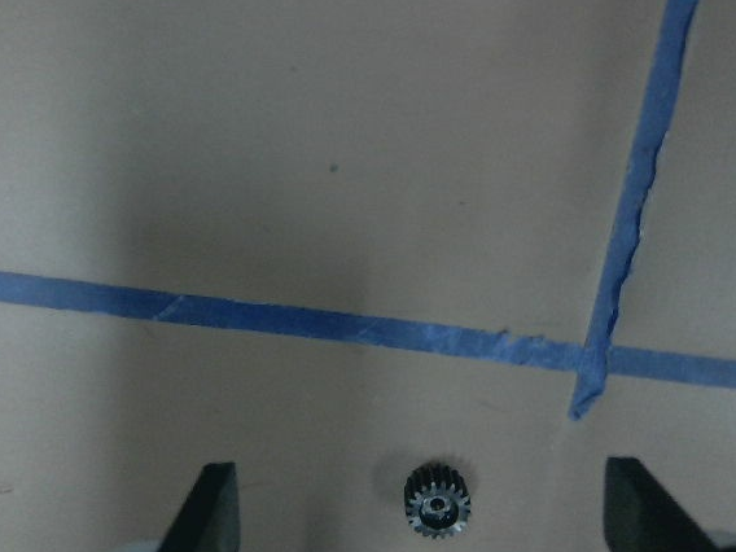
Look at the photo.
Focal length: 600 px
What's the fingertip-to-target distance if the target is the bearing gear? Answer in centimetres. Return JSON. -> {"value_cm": 5.0}
